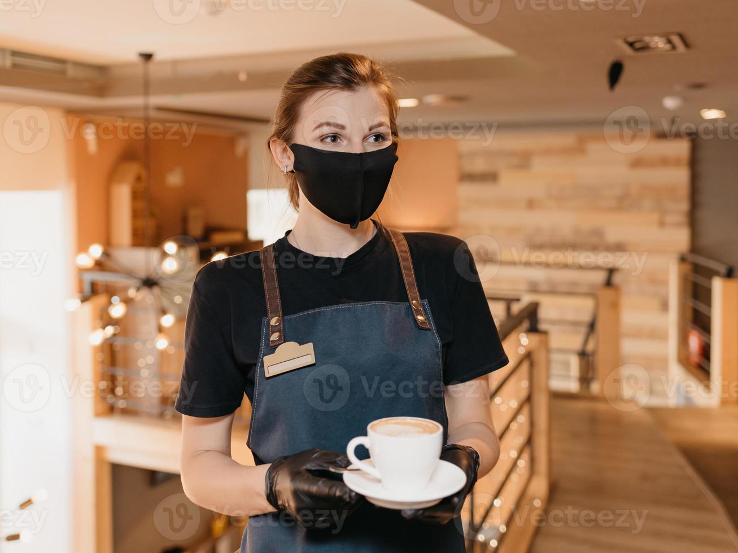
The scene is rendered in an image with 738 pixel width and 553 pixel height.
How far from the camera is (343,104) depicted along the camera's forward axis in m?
1.17

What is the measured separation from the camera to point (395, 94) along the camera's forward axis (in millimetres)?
1342

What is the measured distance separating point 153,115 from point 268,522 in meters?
4.95

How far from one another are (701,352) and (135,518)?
221 inches

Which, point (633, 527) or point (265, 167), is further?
point (633, 527)

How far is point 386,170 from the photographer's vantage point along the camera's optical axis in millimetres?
1263

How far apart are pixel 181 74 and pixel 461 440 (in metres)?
4.03

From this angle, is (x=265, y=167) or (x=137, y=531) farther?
(x=137, y=531)

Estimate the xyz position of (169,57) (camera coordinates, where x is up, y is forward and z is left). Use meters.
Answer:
(1.39, 4.54, 1.26)

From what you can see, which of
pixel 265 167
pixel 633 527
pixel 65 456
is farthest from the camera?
pixel 65 456

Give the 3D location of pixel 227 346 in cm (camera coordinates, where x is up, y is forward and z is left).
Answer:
(-11, 117, 23)

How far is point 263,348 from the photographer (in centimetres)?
116

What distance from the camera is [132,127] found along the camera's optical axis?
6376mm

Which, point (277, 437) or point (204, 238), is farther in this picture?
point (204, 238)

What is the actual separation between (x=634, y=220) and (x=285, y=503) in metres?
6.94

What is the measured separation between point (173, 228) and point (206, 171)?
30.1 inches

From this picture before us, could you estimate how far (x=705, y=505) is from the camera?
356 cm

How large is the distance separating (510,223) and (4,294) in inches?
196

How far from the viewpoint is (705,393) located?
6.14 metres

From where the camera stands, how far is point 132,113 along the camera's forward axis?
5.41 metres

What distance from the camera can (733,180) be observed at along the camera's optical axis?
705cm

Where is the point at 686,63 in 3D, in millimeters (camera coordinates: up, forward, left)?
(907, 3068, -1352)

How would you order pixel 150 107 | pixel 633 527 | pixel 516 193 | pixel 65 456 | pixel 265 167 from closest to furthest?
pixel 265 167 → pixel 633 527 → pixel 150 107 → pixel 65 456 → pixel 516 193
